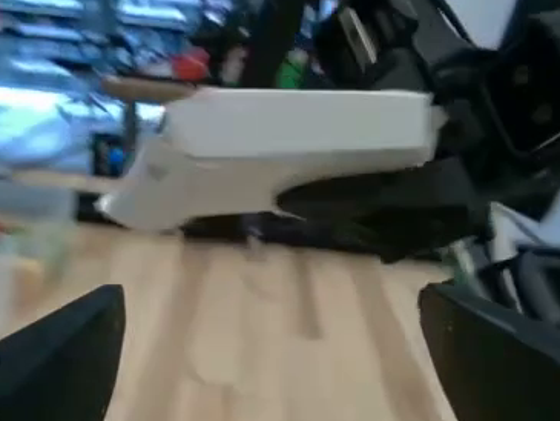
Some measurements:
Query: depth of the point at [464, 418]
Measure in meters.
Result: The camera is 0.094 meters from the point at [464, 418].
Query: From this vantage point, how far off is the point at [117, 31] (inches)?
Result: The point at [117, 31] sits about 164.3 inches away.
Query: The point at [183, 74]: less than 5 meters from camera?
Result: yep
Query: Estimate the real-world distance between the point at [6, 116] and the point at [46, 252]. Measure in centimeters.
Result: Roughly 435.4 centimeters.
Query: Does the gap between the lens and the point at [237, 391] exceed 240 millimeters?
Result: yep
